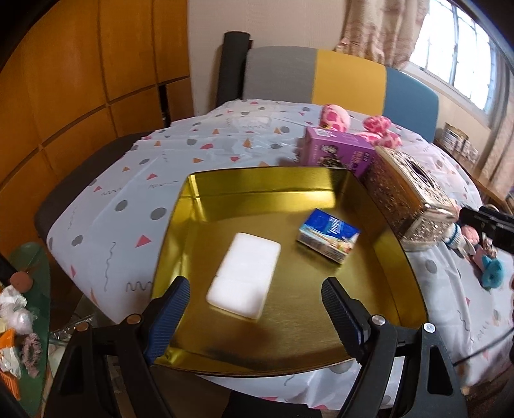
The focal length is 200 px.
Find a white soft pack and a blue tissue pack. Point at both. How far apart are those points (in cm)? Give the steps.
White soft pack: at (245, 275), depth ≈ 20.5 cm
Blue tissue pack: at (327, 235), depth ≈ 23.9 cm
Offset in the image plane ≈ 10.9 cm
Depth offset = 23.9 - 20.5 = 3.4 cm
Distance = √(offset in the image plane² + depth offset²) = √(10.9² + 3.4²) = 11.4 cm
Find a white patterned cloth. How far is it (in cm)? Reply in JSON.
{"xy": [128, 193], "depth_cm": 35.5}
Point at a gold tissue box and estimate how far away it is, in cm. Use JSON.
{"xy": [408, 196], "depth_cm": 21.1}
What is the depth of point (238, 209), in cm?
31.1
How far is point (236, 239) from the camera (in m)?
0.24
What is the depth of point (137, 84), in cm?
69.8
